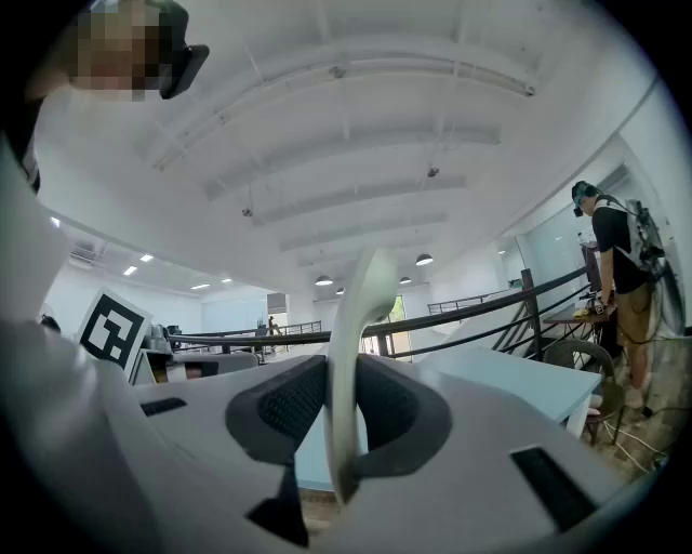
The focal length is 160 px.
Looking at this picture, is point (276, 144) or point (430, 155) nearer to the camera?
point (276, 144)

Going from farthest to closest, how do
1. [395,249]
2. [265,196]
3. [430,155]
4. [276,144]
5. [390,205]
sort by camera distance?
[395,249], [390,205], [265,196], [430,155], [276,144]

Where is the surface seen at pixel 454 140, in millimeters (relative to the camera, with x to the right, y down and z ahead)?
(1890, -2321, 2012)

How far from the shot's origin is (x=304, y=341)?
1172 mm

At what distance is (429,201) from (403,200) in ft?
2.532

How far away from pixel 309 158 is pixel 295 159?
251 millimetres

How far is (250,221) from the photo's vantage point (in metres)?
3.864

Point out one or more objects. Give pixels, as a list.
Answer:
- handset [353, 357]
- person [616, 269]

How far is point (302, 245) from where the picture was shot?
16.688 ft

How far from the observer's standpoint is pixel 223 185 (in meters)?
2.512

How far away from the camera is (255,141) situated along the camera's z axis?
6.366ft

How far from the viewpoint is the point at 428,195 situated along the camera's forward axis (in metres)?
3.669

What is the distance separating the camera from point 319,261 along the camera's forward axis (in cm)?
610.3

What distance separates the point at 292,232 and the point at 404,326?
14.414 feet

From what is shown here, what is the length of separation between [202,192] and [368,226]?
14.301 feet

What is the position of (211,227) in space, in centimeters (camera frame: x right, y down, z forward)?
(-296.7, -104.3, 295.7)

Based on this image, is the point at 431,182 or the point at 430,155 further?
the point at 431,182

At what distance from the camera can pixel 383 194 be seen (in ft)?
11.646
